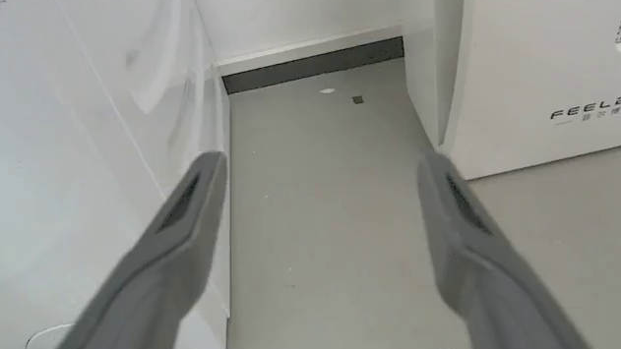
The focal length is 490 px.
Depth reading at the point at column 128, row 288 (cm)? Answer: 7.5 centimeters or so.
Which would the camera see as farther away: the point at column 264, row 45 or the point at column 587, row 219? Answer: My answer is the point at column 264, row 45.
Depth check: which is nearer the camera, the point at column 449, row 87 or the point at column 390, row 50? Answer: It's the point at column 449, row 87.
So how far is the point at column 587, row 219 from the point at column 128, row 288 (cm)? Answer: ~61.1 centimeters
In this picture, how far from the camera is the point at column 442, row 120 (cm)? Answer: About 59.9 centimeters.
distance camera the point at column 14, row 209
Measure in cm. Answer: 32.9 centimeters or so.
